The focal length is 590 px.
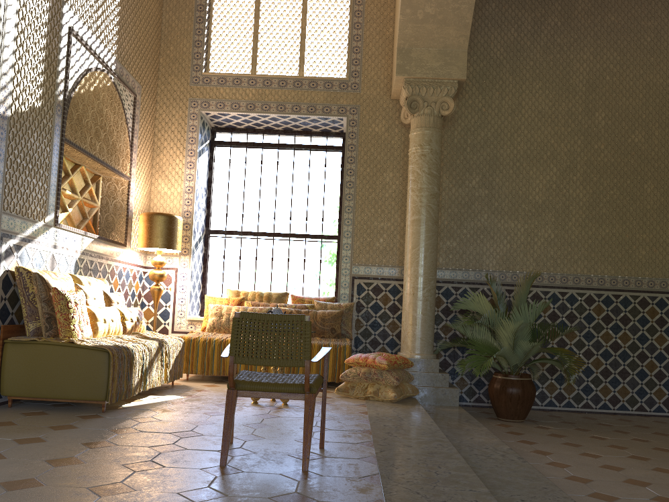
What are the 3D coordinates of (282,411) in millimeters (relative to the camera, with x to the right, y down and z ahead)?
(-636, 1971, 7221)

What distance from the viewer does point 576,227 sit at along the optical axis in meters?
11.1

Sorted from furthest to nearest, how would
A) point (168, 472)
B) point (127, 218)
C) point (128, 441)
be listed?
point (127, 218) → point (128, 441) → point (168, 472)

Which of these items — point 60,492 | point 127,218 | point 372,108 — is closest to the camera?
point 60,492

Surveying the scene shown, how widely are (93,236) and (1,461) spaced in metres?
5.01

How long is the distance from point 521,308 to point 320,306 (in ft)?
11.3

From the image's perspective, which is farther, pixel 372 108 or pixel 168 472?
pixel 372 108

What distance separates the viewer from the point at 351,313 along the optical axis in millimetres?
10677

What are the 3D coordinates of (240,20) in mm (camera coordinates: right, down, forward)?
(-1859, -4551, 12035)

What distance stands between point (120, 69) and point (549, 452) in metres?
8.60

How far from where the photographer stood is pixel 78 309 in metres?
6.91

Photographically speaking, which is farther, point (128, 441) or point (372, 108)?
point (372, 108)

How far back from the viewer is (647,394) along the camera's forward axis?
424 inches

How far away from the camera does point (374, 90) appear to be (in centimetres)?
1151

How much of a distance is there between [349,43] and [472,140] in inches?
121

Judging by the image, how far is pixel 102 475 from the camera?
4.13 metres

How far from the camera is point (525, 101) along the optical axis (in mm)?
11409

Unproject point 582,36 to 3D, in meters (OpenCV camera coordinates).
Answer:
(4.71, -4.07, 11.52)

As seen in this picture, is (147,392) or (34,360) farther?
(147,392)

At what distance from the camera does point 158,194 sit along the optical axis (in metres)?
11.4

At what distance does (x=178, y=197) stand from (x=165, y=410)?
5.45m

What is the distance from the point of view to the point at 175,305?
11.2m

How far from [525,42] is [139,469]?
1043cm
